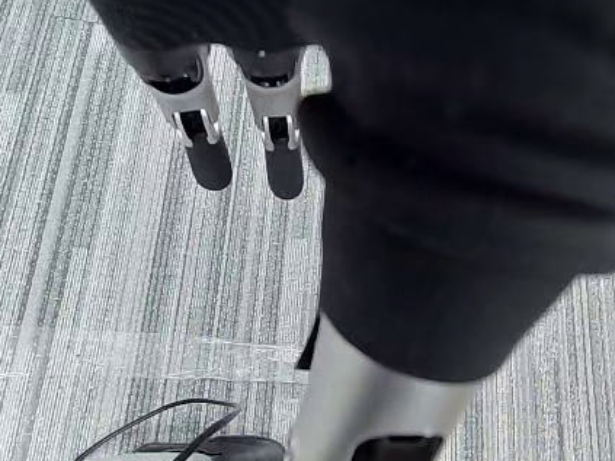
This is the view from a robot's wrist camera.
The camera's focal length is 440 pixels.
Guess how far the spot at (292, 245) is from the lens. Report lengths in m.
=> 0.637
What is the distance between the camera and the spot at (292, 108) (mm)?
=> 153
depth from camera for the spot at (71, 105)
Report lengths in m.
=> 0.676
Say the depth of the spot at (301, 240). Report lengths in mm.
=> 640
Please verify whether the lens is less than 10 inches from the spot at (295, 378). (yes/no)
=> No.
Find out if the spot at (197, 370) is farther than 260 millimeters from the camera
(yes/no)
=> Yes.
